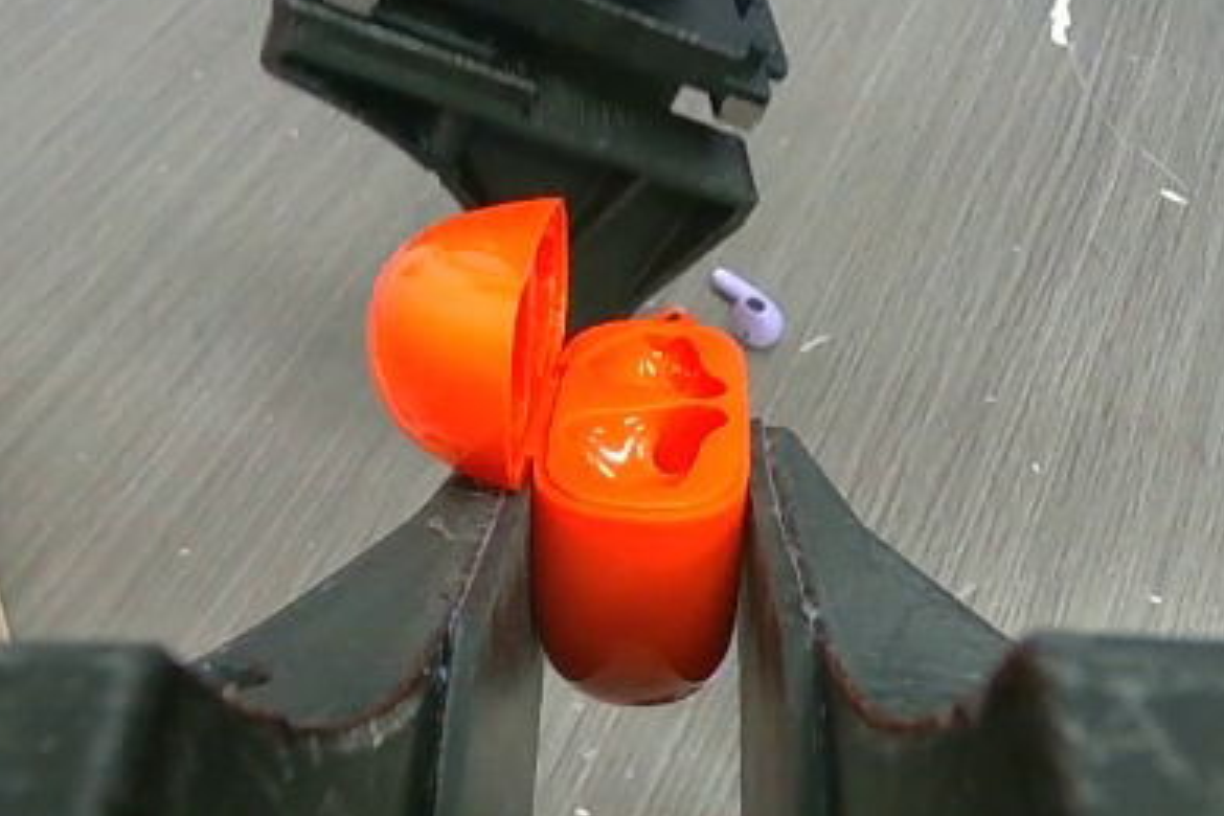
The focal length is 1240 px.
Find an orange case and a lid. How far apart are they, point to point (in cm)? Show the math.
Orange case: at (619, 418), depth ≈ 12.3 cm
Lid: at (472, 299), depth ≈ 11.1 cm
Gap across the image ≈ 1.8 cm
Depth gap = 12.3 - 11.1 = 1.2 cm
Total distance = √(gap across the image² + depth gap²) = √(1.8² + 1.2²) = 2.2 cm
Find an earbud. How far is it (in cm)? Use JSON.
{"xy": [757, 318], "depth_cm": 34.9}
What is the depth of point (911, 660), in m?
0.077
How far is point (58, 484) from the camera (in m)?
0.346
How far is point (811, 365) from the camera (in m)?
0.349
